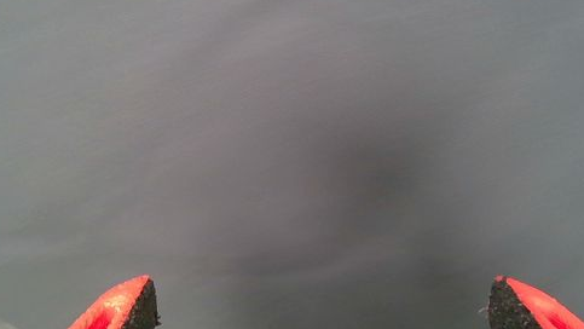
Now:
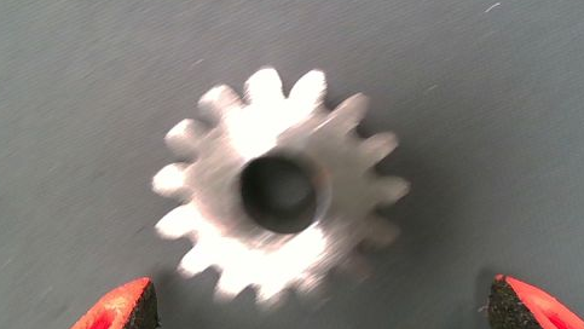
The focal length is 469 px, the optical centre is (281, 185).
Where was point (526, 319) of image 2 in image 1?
on the gripper
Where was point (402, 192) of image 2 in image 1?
moved
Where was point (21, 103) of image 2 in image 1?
out of view
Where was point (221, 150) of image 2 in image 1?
out of view
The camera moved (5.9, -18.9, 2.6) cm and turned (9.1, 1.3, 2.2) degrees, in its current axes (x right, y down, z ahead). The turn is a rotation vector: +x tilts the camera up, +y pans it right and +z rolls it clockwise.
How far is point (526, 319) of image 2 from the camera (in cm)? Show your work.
Same point in image 1: it moves with the camera, so can't triangulate
Estimated depth ≈ 8.3 cm
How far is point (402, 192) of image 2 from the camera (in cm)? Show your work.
Same point in image 1: it moved, so can't triangulate
Estimated depth ≈ 8.1 cm
